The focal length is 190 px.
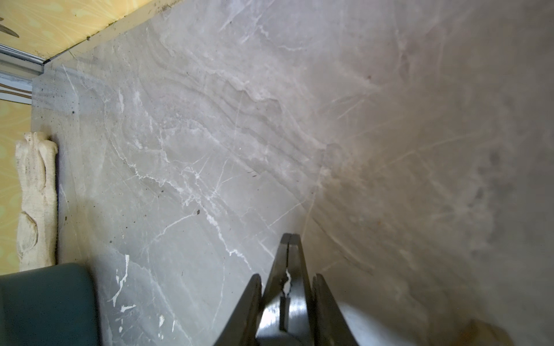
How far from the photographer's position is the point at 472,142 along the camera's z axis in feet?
0.253

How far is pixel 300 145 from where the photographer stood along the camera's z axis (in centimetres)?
11.1

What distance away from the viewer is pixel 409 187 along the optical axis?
0.283ft

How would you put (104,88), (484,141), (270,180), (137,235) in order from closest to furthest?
(484,141) → (270,180) → (137,235) → (104,88)

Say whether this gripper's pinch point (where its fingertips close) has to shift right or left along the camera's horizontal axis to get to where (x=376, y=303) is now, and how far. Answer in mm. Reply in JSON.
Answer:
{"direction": "right", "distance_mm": 43}

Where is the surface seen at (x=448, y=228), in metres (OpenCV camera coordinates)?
(0.068, 0.021, 0.080)

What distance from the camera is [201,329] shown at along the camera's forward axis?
0.142m

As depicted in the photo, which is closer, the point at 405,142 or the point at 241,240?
the point at 405,142

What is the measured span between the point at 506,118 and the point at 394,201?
0.048m

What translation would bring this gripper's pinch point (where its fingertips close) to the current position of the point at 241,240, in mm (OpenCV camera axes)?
(-28, -10, 33)

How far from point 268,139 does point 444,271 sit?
103mm

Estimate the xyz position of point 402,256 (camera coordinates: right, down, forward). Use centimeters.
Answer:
(5.3, 3.4, 8.6)

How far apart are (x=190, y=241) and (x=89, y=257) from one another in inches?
7.25

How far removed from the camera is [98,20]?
0.242 metres

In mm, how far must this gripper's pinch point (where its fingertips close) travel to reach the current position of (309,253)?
21

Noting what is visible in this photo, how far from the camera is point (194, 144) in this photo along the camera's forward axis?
0.152 m

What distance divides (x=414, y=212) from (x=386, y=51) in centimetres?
7.1

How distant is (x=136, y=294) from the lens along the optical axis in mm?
183

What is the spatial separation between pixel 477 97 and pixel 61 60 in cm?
48.0

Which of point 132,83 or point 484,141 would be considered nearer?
point 484,141

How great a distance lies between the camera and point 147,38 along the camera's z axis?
7.38 inches

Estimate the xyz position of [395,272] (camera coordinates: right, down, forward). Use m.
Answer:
(0.051, 0.041, 0.087)

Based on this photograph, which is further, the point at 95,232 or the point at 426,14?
the point at 95,232

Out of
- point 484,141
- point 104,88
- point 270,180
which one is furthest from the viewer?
point 104,88

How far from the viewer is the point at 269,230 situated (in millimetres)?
118

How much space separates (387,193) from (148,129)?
202 mm

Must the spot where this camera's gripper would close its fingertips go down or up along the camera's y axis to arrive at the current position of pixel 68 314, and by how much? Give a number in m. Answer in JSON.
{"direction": "down", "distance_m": 0.082}
